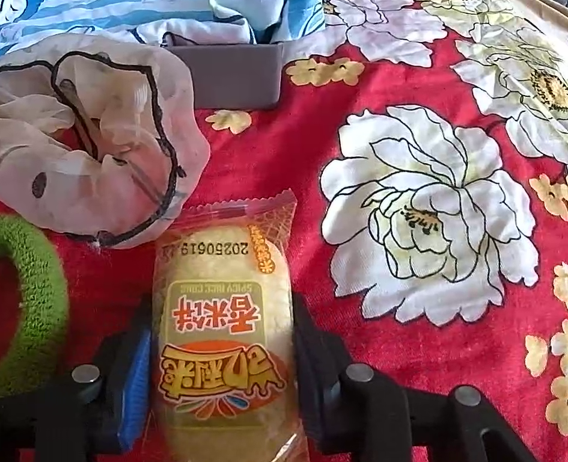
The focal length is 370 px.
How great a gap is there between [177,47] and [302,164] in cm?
7.7

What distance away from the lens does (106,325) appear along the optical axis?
112 millimetres

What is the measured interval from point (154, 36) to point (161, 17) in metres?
0.101

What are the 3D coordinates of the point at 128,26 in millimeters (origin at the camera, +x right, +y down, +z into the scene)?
(-104, -144, 213)

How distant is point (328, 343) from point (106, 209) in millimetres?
83

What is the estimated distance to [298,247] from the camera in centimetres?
13.6

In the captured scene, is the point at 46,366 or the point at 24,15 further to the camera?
the point at 24,15

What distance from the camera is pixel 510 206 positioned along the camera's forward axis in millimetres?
148

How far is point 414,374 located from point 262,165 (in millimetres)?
103

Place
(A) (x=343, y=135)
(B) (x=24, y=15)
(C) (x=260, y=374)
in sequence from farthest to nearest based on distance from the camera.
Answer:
(B) (x=24, y=15) > (A) (x=343, y=135) > (C) (x=260, y=374)

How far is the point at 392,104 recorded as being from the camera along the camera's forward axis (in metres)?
0.171

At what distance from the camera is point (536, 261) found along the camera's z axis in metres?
0.134

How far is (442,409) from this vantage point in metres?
0.074

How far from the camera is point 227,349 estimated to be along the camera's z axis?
0.302ft

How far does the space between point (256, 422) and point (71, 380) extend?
4.5 cm

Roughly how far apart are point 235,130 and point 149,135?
0.187ft

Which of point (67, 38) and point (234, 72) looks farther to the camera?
point (234, 72)

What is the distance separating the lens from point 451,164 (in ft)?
0.518

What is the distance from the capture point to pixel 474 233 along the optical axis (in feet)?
0.459

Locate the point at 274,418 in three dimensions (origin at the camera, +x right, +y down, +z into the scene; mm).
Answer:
(-1, 47, 84)

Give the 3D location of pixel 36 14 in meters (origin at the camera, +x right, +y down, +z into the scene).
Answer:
(-0.221, -0.200, 0.239)

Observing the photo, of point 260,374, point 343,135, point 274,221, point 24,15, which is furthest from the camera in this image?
point 24,15

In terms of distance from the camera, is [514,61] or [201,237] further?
[514,61]
